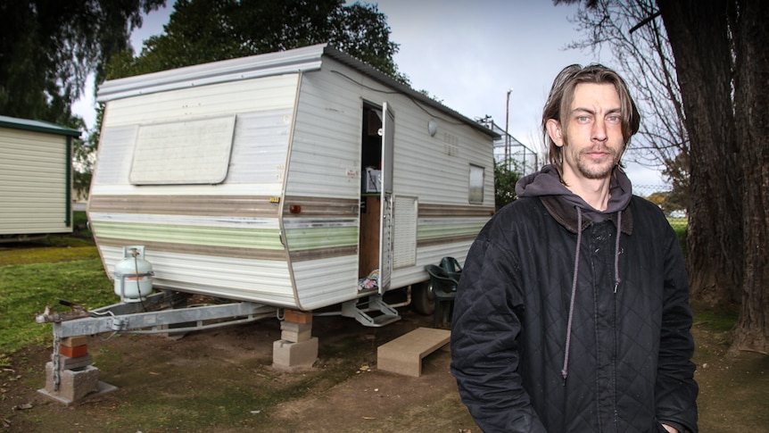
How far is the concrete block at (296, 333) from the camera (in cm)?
534.8
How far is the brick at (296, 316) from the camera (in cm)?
531.6
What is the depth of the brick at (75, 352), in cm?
432.0
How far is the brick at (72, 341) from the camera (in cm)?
429.3
